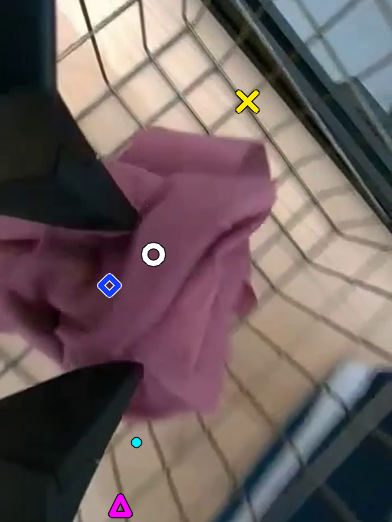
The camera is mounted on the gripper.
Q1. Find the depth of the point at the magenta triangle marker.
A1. 206 mm

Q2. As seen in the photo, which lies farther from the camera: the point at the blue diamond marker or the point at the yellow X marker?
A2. the point at the yellow X marker

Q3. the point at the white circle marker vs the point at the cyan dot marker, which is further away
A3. the point at the cyan dot marker

